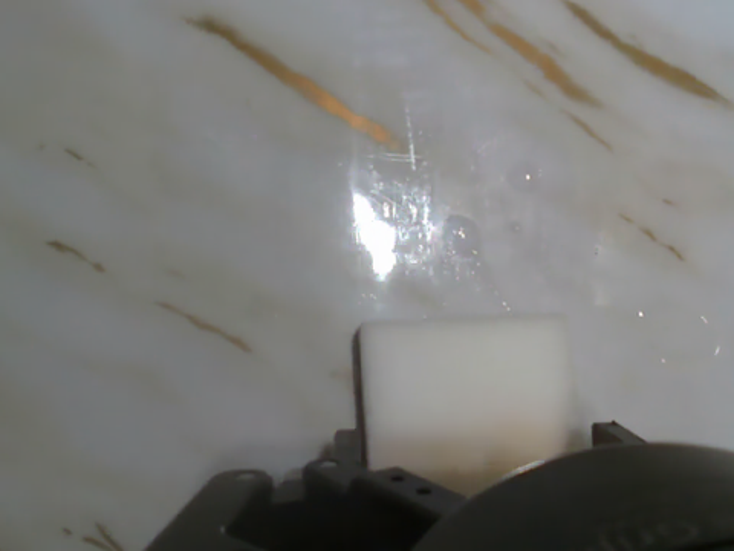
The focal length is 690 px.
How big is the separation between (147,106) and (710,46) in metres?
0.213

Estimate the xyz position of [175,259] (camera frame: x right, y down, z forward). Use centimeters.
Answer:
(-6.9, -0.6, 24.9)

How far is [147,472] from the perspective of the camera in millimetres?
241

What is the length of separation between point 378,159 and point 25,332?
141 mm

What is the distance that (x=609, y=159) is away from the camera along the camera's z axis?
0.850ft

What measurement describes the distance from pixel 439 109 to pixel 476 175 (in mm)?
28

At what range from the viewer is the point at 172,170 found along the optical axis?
0.829 feet

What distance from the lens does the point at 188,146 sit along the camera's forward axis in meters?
0.254

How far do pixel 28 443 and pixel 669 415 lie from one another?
0.226 meters

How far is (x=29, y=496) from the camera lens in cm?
23.8

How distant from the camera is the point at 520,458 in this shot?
0.219 m

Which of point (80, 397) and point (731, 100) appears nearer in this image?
point (80, 397)

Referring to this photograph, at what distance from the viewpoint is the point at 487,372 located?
0.222 m

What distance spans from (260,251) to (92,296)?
0.202 ft

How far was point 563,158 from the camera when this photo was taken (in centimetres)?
25.9

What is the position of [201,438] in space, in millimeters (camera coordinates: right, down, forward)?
(-58, 57, 243)

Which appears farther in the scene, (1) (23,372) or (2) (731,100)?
(2) (731,100)

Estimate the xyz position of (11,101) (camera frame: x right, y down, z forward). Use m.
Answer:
(-0.130, -0.064, 0.253)

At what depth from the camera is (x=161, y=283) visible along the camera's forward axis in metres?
0.248

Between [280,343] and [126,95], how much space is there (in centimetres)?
10.8
